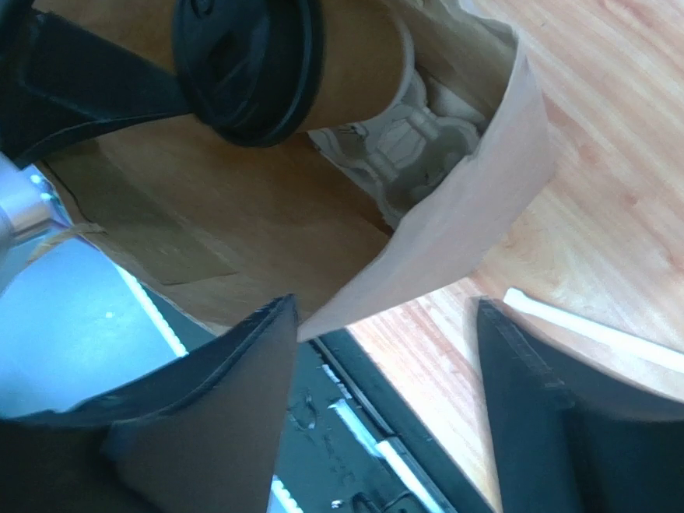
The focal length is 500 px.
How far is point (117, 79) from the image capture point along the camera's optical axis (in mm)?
214

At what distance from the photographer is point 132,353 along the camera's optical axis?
0.58 meters

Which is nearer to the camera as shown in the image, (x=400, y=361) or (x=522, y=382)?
(x=522, y=382)

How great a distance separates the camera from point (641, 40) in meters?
0.38

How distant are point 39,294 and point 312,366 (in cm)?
37.3

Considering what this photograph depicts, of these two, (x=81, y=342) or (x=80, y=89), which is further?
(x=81, y=342)

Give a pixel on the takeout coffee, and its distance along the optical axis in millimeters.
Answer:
(356, 52), 226 millimeters

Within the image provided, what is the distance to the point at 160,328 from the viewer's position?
0.57 metres

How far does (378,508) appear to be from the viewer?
467 mm

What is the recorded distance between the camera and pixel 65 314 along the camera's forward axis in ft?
2.05

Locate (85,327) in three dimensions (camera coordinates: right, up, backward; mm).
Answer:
(-296, -82, -611)

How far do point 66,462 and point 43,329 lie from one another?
678 mm

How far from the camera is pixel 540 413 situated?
0.262ft

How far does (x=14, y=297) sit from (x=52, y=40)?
56.1 centimetres

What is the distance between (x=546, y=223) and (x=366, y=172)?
0.16 meters

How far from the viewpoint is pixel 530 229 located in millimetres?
415

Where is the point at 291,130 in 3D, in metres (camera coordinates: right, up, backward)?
(-0.022, 0.056, -0.223)

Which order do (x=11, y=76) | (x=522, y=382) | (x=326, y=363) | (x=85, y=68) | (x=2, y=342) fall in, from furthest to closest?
(x=2, y=342), (x=326, y=363), (x=85, y=68), (x=11, y=76), (x=522, y=382)
